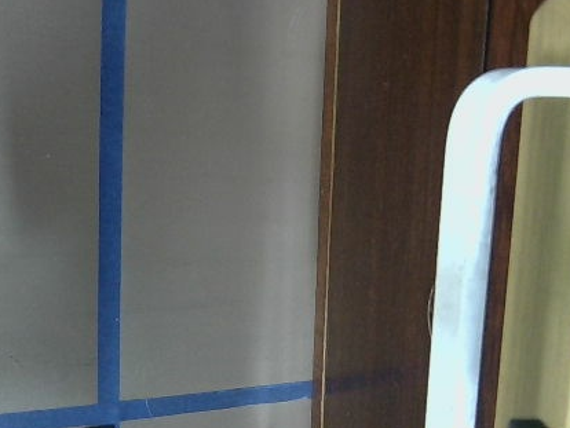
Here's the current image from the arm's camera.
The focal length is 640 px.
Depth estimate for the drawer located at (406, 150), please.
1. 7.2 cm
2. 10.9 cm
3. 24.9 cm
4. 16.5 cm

3

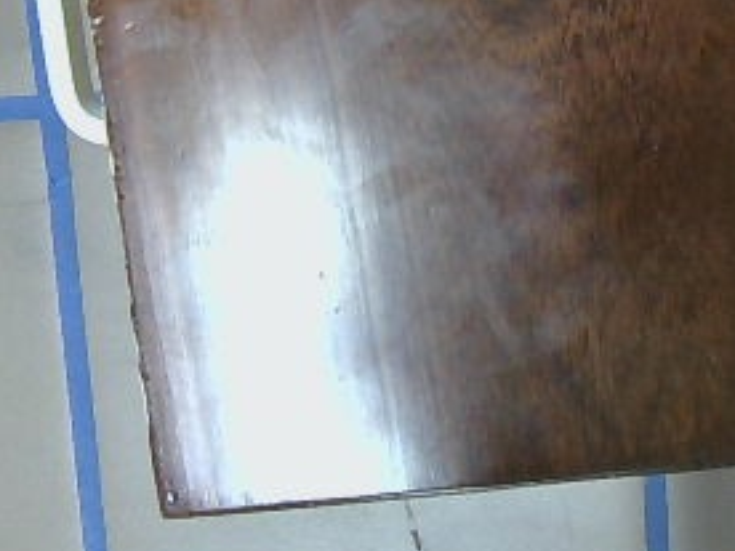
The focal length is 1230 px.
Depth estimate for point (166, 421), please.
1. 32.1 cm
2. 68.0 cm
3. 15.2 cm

1

